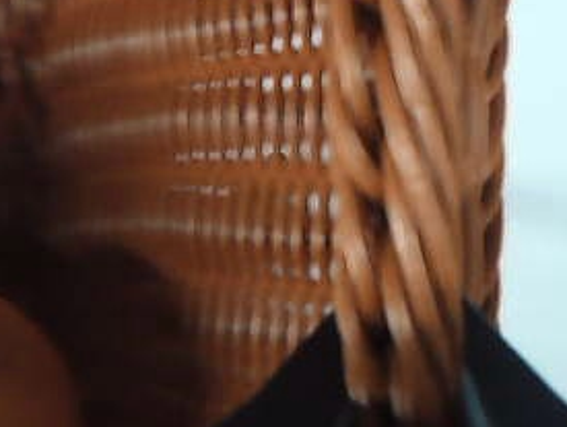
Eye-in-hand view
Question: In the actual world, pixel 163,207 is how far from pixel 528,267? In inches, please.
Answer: It comes to 5.2 inches.

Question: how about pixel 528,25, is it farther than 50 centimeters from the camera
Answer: no

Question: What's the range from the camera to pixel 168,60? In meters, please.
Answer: 0.217 meters from the camera.

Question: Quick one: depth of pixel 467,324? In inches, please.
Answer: The camera is 4.5 inches from pixel 467,324.

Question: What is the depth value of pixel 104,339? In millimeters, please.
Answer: Roughly 234 millimeters.

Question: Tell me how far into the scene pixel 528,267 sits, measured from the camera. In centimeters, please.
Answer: 29.6 centimeters, roughly.

